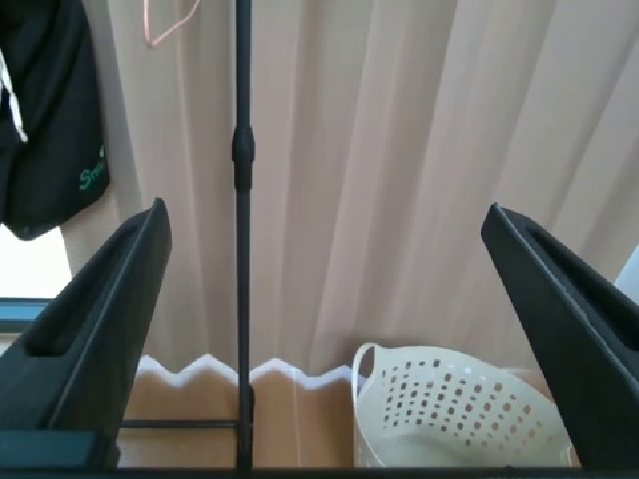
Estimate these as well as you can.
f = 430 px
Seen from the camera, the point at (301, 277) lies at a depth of 109 centimeters.
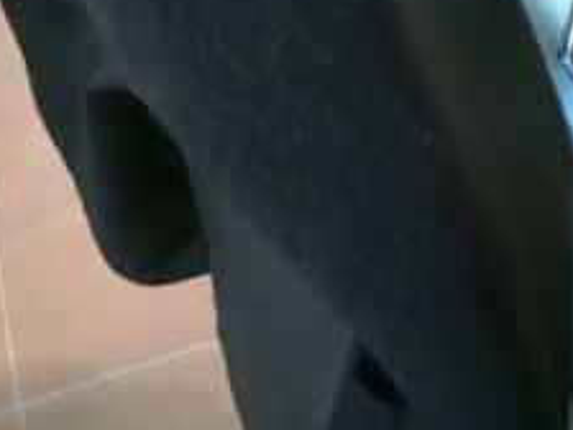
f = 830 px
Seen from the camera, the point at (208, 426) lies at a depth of 118 centimeters.
